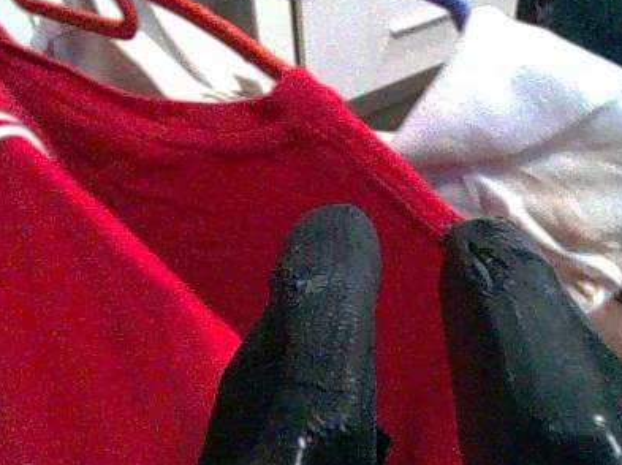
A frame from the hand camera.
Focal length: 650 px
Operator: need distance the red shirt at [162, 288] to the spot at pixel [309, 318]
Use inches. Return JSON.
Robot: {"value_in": 4.2}
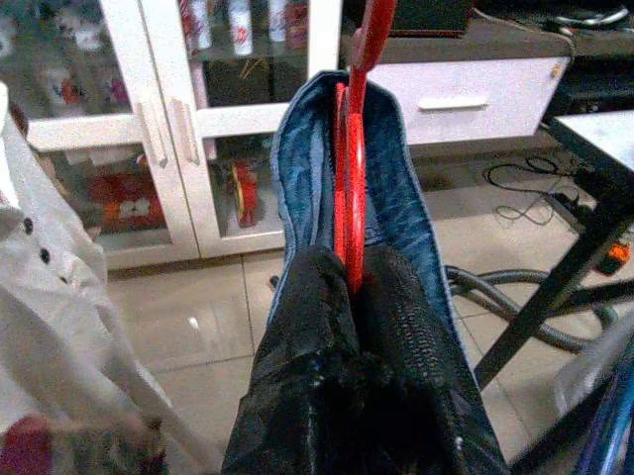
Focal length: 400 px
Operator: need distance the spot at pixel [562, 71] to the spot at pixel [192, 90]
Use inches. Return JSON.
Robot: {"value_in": 32.9}
